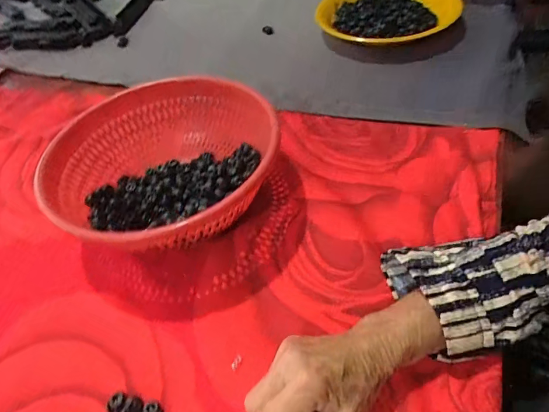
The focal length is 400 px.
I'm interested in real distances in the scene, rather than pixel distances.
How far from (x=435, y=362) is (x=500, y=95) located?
544 mm

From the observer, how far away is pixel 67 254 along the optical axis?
46.3 centimetres

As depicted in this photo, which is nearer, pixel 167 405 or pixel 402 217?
pixel 167 405

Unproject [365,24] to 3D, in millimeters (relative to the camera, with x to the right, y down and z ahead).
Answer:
(161, -321, 706)

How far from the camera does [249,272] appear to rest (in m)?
0.420

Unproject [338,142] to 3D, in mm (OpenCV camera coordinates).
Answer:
(86, -85, 534)

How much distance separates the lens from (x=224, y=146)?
0.534 m

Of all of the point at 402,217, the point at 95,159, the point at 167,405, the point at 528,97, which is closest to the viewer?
the point at 167,405

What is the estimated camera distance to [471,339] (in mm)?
310

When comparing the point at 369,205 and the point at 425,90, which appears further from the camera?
the point at 425,90

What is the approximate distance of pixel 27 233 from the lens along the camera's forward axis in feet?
1.608

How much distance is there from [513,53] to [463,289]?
49.5 cm

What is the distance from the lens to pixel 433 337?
1.017 ft

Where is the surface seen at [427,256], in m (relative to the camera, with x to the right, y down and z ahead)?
(0.137, 0.045, 0.358)

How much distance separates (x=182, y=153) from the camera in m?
0.553

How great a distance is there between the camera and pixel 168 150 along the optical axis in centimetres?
55.1

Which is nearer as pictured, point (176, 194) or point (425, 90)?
point (176, 194)

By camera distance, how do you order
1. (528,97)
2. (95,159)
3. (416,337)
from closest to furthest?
1. (416,337)
2. (95,159)
3. (528,97)

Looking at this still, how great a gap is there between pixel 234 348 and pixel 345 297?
115 mm

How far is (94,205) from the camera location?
45.8 centimetres

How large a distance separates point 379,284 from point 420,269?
5.5 cm

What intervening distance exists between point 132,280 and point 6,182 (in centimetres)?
26.9

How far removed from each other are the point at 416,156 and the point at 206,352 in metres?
0.343
